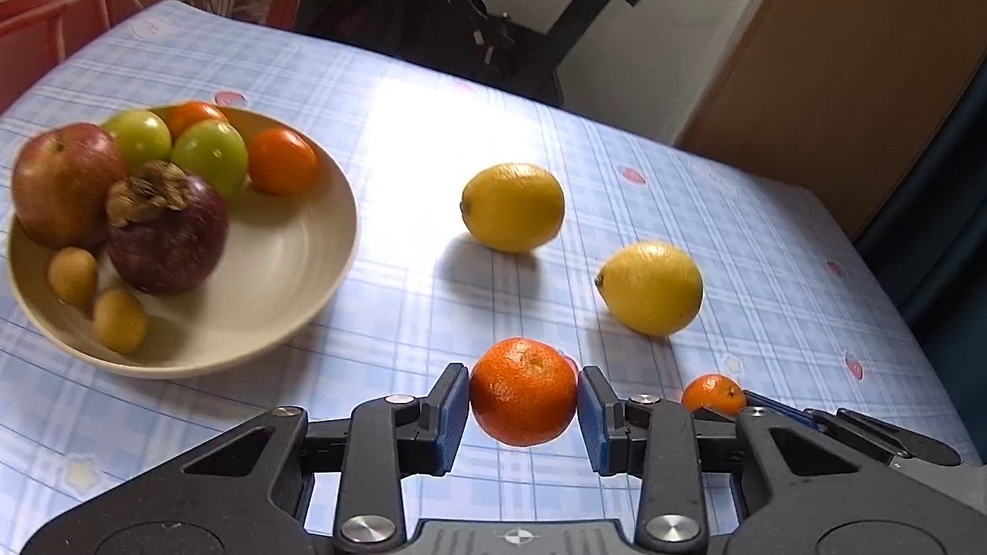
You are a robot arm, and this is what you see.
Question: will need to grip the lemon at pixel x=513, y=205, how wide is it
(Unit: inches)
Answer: 2.4

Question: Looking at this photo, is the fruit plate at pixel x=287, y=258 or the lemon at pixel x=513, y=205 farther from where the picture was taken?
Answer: lemon

